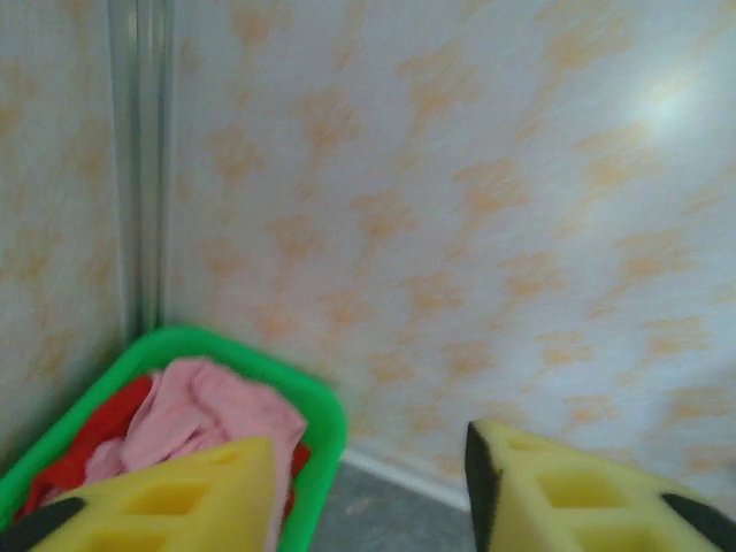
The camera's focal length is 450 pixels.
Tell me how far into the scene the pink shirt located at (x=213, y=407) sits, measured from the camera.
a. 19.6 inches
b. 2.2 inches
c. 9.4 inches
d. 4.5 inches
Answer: a. 19.6 inches
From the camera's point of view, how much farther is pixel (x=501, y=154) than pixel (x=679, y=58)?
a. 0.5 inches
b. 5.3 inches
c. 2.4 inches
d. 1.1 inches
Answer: c. 2.4 inches
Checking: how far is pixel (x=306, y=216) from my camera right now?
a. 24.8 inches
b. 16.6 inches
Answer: b. 16.6 inches
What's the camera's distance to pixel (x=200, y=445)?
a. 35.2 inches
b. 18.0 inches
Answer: b. 18.0 inches
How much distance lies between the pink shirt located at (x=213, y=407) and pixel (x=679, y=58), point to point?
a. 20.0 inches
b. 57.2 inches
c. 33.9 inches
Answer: a. 20.0 inches
